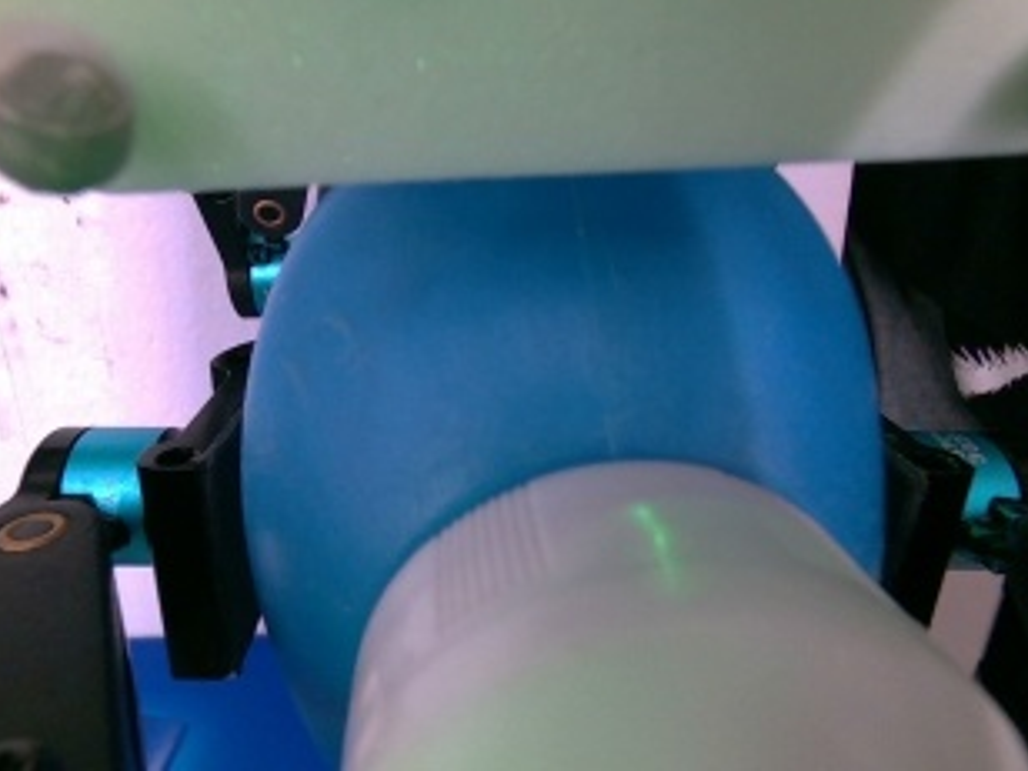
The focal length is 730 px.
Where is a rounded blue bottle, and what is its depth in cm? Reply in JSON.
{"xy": [529, 328], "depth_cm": 7.6}
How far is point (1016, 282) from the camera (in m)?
0.314
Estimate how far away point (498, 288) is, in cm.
7.8
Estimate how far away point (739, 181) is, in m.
0.082
